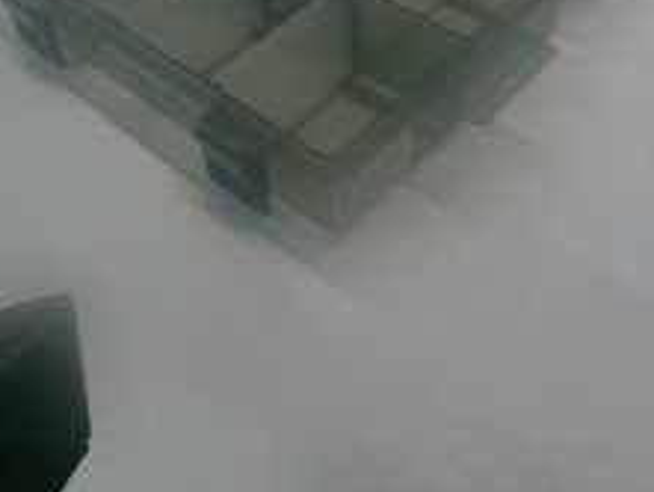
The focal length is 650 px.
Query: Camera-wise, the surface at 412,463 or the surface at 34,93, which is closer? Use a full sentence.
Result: Comparing how far the surface at 412,463 and the surface at 34,93 are from the camera, the nearer is the surface at 412,463.
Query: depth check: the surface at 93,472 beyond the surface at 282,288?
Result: No
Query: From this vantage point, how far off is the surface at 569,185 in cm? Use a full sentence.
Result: The surface at 569,185 is at a depth of 21.8 centimetres.
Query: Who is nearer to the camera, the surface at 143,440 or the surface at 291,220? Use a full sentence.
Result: From the camera's viewpoint, the closer of the surface at 143,440 and the surface at 291,220 is the surface at 143,440.
